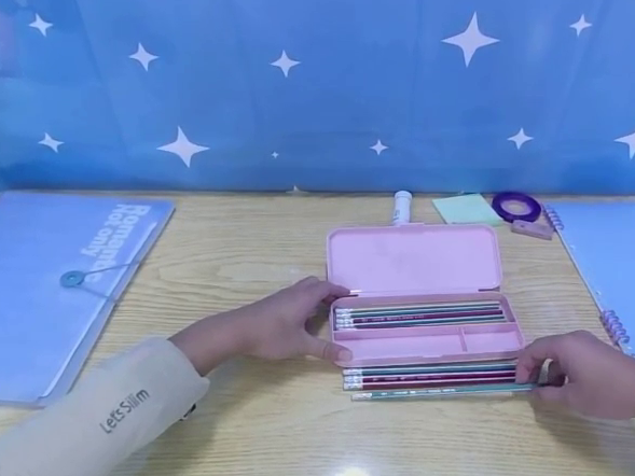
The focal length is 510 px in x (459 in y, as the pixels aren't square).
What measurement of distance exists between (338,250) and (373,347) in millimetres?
131

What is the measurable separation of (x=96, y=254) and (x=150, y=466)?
29.8cm

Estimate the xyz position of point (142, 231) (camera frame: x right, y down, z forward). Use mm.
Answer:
(-221, -9, 678)

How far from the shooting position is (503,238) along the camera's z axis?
650 millimetres

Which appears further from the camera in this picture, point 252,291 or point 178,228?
point 178,228

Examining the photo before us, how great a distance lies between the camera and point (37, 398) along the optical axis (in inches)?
19.81

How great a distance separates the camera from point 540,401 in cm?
44.4

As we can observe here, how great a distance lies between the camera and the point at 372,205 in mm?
737

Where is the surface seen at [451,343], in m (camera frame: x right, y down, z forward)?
(0.139, 0.121, 0.514)

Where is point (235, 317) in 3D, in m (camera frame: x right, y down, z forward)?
(-0.071, 0.077, 0.459)

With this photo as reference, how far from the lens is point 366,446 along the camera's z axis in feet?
1.47

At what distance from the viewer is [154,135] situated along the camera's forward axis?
2.227 ft

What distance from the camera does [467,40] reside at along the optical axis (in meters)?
0.57

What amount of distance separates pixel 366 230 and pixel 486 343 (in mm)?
191

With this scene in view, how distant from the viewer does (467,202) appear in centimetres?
71.1

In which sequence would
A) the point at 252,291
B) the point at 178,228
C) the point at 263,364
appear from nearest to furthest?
1. the point at 263,364
2. the point at 252,291
3. the point at 178,228

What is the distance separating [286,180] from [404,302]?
27.0 cm

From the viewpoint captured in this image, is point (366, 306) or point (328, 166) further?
point (328, 166)

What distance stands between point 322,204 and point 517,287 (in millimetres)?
302

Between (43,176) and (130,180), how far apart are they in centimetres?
11.7

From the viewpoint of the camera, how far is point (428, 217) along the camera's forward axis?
0.69 metres

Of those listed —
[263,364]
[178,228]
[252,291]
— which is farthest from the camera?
[178,228]
